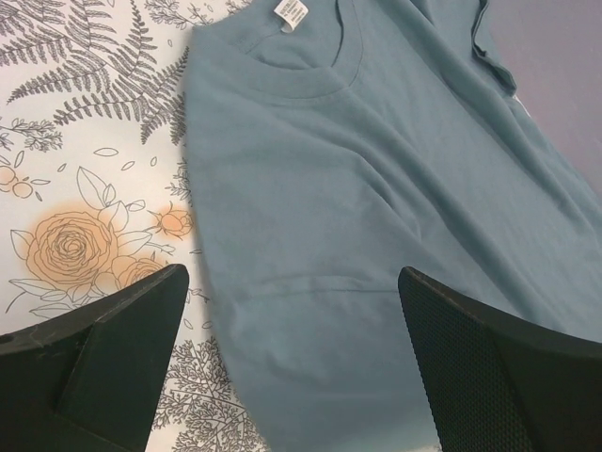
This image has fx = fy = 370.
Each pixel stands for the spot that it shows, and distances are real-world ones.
The distance of the spot at 71,332 from the spot at 356,191 is about 25.4 cm.
The distance of the spot at 490,241 from the spot at 289,197 is about 25.0 cm.
The distance of the spot at 131,225 from the spot at 210,316 is about 7.1 cm.
From where the picture was taken, the spot at 490,241 is about 39.3 cm away.
The spot at 131,225 is at a depth of 21.1 cm.
Relative to the camera, the spot at 356,191 sits at a depth of 30.6 cm.
In this image, the depth of the spot at 232,327 is roughly 23.1 cm.
Relative to the camera, the spot at 71,332 sits at a depth of 7.9 cm.
